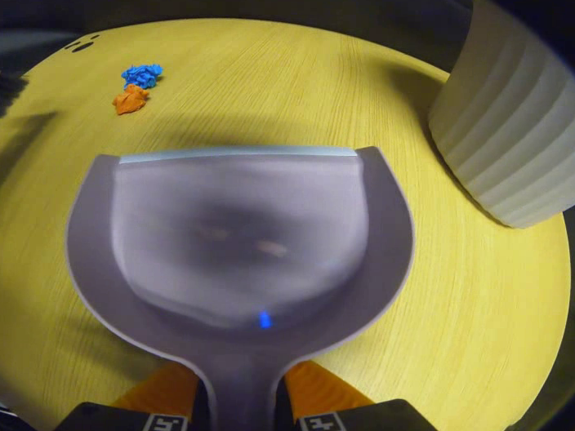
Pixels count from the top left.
Does point (357, 155) sit beyond the 34 centimeters mark from the camera? Write 1 for yes and 0 for no.
Answer: 0
Depth of point (45, 159) from the viewer (cm)? Roughly is fine.
Answer: around 16 centimeters
Which of point (381, 65) and point (265, 221) is at the front, depth-wise?
Answer: point (265, 221)
Point (233, 152) from point (381, 65), distance (cm)? Roughly is fine.
Answer: around 29 centimeters
Estimate the distance between the camera and point (233, 152). Report lengths in cm. Roughly is fine.
Answer: around 17 centimeters
Point (357, 155) and point (58, 188): distance (cm)? Roughly is fine.
Answer: around 24 centimeters
What distance is point (58, 188) from the camera at (cm)? Roughly is fine.
Answer: around 15 centimeters
Find the depth of point (160, 273). Report lengths in cm. Roughly is fine.
Answer: around 14 centimeters
